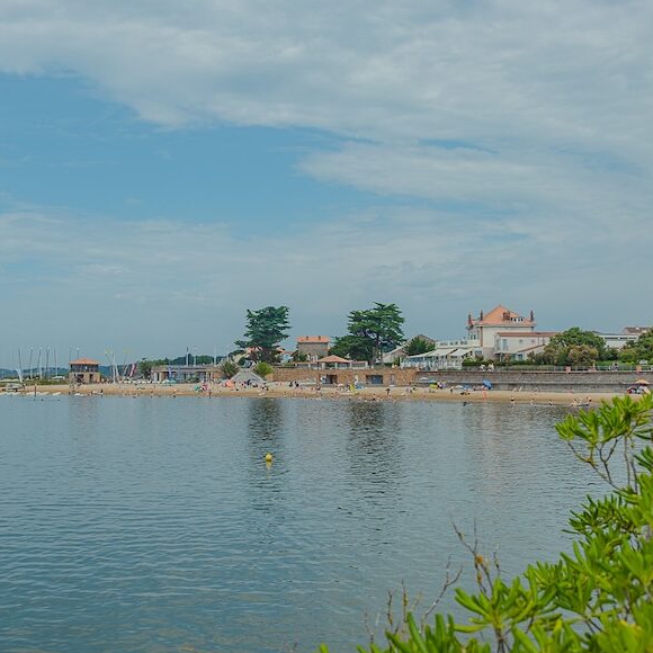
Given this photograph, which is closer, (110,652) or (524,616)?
(524,616)

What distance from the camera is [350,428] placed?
70.1 m

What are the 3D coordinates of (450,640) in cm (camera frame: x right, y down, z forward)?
(78, 197, 466)

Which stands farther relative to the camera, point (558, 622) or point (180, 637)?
point (180, 637)

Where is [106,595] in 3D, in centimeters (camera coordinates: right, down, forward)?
(-613, 750, 2071)

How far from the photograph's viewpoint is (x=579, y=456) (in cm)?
926

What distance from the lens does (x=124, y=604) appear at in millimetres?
19946

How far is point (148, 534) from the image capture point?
2755 centimetres

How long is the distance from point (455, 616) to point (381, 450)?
111 ft

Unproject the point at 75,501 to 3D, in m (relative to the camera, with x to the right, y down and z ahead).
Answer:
(-11.59, 8.13, 34.47)

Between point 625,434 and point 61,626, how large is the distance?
51.1 ft

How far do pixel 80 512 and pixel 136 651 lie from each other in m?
16.2

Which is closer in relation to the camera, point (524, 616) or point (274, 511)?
point (524, 616)

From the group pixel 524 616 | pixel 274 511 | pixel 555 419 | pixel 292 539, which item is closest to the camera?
pixel 524 616

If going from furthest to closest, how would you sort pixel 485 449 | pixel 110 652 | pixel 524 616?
pixel 485 449 > pixel 110 652 > pixel 524 616

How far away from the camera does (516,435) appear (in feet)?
201

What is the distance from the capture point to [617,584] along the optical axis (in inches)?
211

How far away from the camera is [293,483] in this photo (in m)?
39.3

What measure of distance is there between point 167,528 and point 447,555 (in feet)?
36.3

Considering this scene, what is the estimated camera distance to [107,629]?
18.1 m

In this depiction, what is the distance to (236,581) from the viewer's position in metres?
21.8

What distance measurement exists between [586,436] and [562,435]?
2.66ft

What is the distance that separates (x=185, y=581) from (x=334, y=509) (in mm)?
11156
